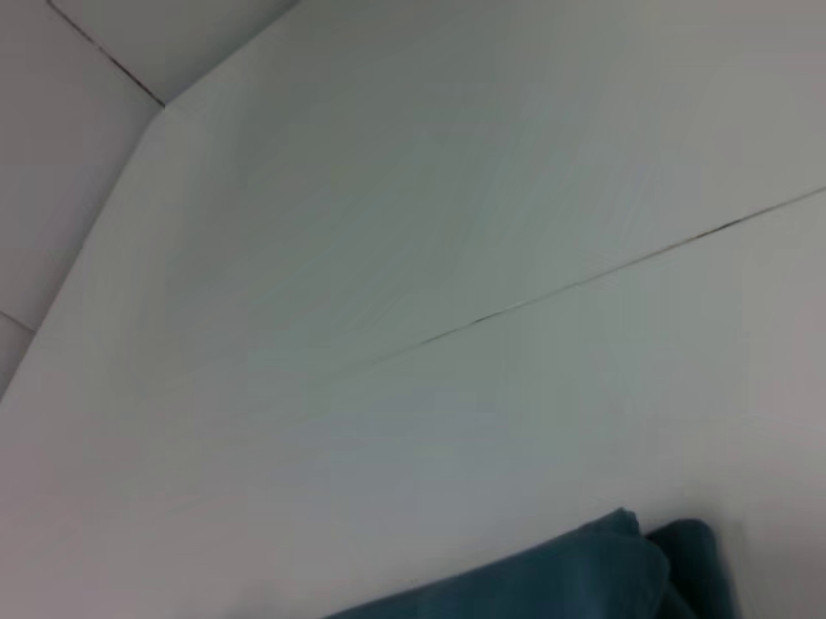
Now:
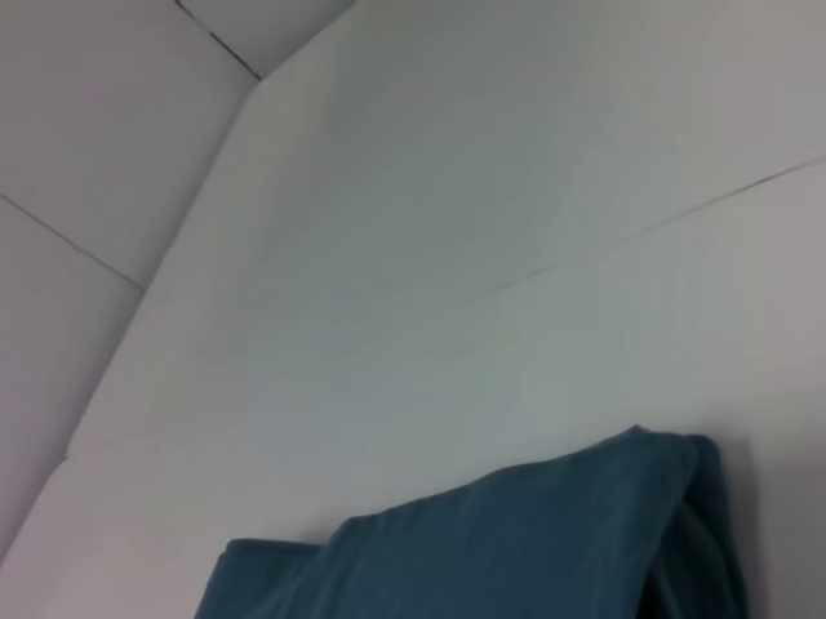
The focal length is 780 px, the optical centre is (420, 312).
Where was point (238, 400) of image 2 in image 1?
[143, 463]
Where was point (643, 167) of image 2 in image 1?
[593, 207]
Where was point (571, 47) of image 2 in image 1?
[503, 78]
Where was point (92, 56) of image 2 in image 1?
out of view
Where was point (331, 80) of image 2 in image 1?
[241, 107]
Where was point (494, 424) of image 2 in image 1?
[446, 497]
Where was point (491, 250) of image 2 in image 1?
[429, 295]
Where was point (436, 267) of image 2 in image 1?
[369, 313]
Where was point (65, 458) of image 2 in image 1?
out of view
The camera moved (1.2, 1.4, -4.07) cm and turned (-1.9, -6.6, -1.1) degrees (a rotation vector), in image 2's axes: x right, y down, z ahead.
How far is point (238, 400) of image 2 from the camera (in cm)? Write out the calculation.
Match in image 1: (143, 463)
Lens distortion: small
Without the rotation = (143, 463) rotated by (1.9, 6.6, 1.1) degrees = (239, 427)
Disparity in y = 427 - 400 = 27 px
Pixels from centre = 427 - 312 = 115 px
Depth = (focal length * move down - pixels from centre * move ahead) / disparity = (780 * 1.4 - 115 * (-4.07)) / 27 = (1092 - (-468.05)) / 27 = 1560.05 / 27 = 57.8 cm
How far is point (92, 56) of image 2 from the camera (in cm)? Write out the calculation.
Match in image 1: out of view, so can't triangulate
Depth: about 94.1 cm
